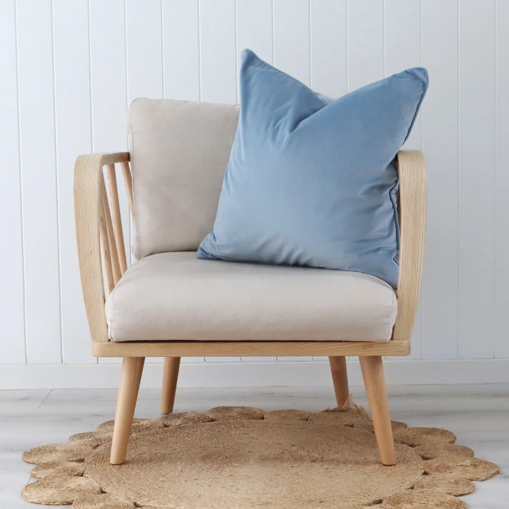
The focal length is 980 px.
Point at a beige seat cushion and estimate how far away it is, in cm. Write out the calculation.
Position in the image: (246, 303)
Endpoints: (108, 299), (395, 307)
Apparent size = sqrt((395 - 108)**2 + (307 - 299)**2) = 287 px
Real size ~ 58.1 cm
Distance = focal length * real size / apparent size = 980 * 58.1 / 287 = 198.4 cm
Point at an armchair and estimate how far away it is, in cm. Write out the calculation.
Position in the image: (189, 278)
Endpoints: (74, 204), (407, 351)
Apparent size = sqrt((407 - 74)**2 + (351 - 204)**2) = 364 px
Real size ~ 75.6 cm
Distance = focal length * real size / apparent size = 980 * 75.6 / 364 = 203.5 cm
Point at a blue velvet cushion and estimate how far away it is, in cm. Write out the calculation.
Position in the image: (315, 173)
Endpoints: (254, 261), (415, 67)
Apparent size = sqrt((415 - 254)**2 + (261 - 67)**2) = 252 px
Real size ~ 54.3 cm
Distance = focal length * real size / apparent size = 980 * 54.3 / 252 = 211.2 cm
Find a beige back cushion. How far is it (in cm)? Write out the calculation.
Position in the image: (177, 170)
Endpoints: (164, 251), (187, 102)
Apparent size = sqrt((187 - 164)**2 + (251 - 102)**2) = 151 px
Real size ~ 37.3 cm
Distance = focal length * real size / apparent size = 980 * 37.3 / 151 = 242.1 cm
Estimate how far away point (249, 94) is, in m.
2.226
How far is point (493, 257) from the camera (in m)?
2.838
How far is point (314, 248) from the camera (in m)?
2.104
